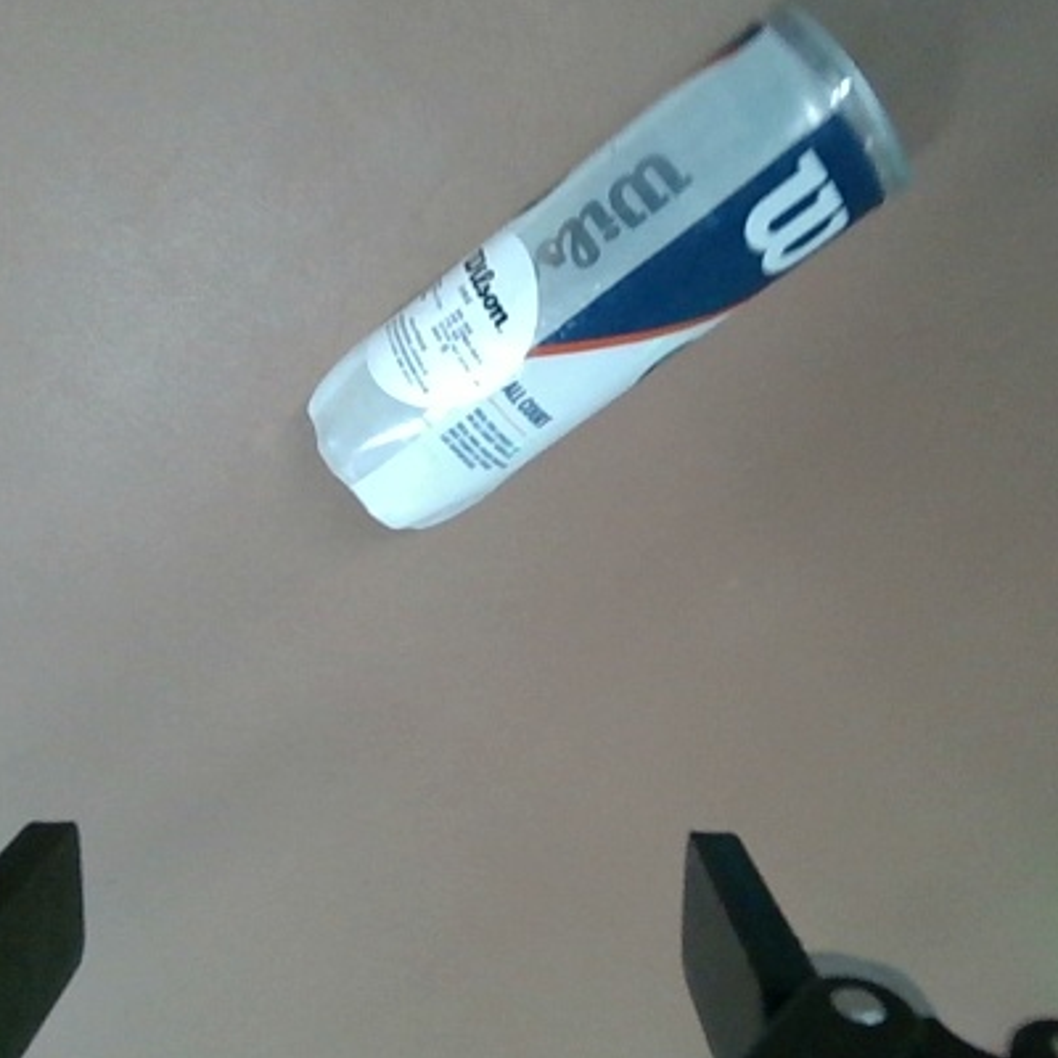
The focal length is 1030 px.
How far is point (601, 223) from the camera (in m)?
0.335
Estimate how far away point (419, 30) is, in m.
0.377
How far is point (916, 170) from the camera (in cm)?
38.5
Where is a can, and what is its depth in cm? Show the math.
Pixel: (768, 154)
Edge pixels: (335, 475), (862, 80)
Apparent size = √((862 - 335)² + (475 - 80)²) = 659 px
True size ≈ 21.5 cm
Distance = focal length · true size / apparent size = 1030 · 21.5 / 659 = 33.6 cm
